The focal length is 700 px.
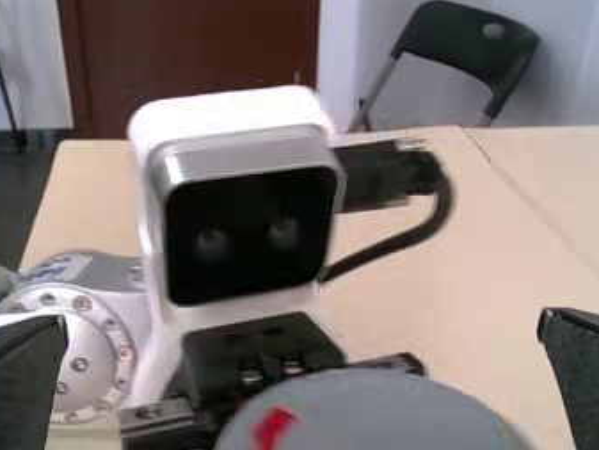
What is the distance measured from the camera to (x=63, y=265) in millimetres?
246

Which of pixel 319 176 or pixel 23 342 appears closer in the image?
pixel 23 342

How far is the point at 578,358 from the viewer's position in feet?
0.306

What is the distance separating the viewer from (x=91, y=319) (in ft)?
0.756

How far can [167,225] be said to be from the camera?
0.148 metres

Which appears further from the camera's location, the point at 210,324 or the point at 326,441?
the point at 210,324

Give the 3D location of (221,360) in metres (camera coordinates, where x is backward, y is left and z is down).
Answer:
(-0.167, 0.019, 0.032)

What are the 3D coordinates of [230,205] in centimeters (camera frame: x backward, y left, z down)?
(-15.0, 1.5, -0.4)

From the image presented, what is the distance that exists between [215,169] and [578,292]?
377mm

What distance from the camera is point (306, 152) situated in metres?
0.153

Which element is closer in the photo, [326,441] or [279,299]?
[326,441]

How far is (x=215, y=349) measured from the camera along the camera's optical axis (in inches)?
6.71

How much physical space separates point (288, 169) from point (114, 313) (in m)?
0.111

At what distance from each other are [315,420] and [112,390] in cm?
16.2

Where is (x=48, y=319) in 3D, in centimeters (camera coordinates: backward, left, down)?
(-9.7, 3.6, 1.3)

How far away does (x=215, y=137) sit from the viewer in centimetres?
15.2

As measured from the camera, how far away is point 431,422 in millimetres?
96

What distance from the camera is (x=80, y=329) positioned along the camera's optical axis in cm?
22.9

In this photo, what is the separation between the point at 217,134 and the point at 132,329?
0.347 feet
